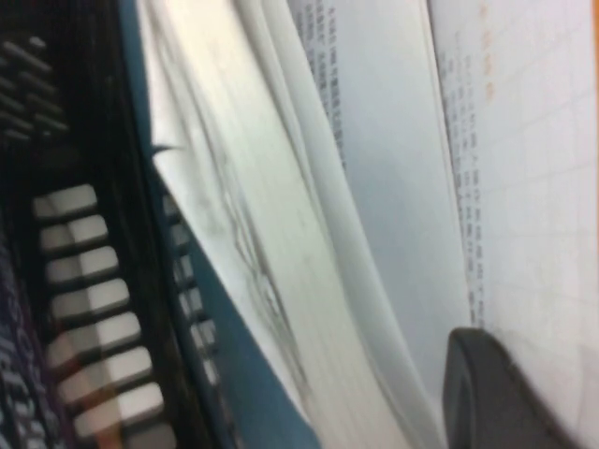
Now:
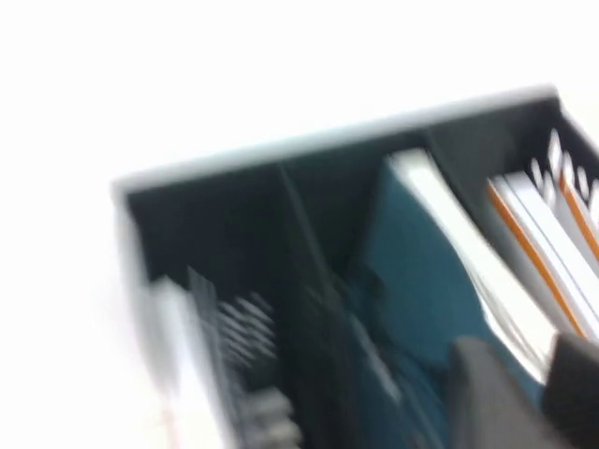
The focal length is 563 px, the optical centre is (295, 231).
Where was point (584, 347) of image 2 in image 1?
on the gripper
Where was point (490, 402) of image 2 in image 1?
on the gripper
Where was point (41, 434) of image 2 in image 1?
out of view
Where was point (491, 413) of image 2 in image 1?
on the gripper
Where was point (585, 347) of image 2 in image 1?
on the gripper
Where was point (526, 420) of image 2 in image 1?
on the gripper
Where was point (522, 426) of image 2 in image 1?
on the gripper
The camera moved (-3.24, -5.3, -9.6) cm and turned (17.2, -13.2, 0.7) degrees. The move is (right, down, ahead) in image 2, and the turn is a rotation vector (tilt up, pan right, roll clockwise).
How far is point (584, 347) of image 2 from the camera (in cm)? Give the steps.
Same point in image 1: it moves with the camera, so can't triangulate
Estimated depth ≈ 10.2 cm
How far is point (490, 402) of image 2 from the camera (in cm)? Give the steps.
Same point in image 1: it moves with the camera, so can't triangulate
Estimated depth ≈ 8.3 cm
